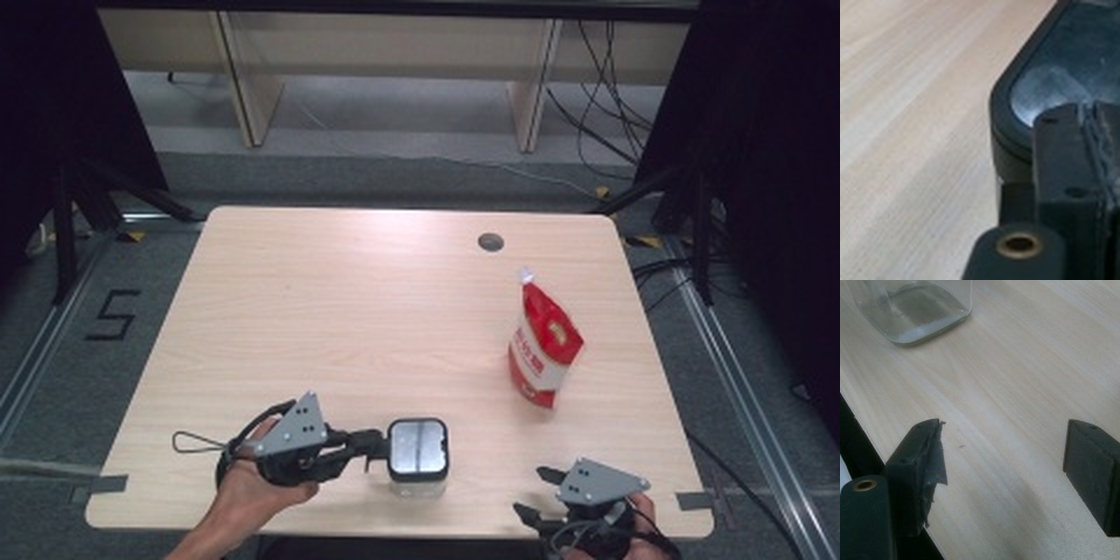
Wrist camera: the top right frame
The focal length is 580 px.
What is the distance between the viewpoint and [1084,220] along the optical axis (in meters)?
0.077

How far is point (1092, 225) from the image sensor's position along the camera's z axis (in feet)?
0.254

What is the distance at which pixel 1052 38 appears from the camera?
149 millimetres

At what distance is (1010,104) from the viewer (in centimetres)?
12.6

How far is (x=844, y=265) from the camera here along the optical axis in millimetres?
213

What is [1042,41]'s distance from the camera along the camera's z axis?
0.149m

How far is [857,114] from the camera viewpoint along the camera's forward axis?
26.5 cm

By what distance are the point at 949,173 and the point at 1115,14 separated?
4.31 inches

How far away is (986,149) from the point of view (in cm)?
24.8

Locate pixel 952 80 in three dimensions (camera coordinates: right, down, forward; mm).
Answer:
(-12, -29, 279)

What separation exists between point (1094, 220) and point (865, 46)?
0.791ft

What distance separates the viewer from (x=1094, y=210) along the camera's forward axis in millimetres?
77

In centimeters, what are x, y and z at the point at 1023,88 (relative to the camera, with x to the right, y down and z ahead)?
(1.0, -1.2, 13.1)

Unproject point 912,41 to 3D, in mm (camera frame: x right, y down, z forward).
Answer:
(-34, -52, 302)
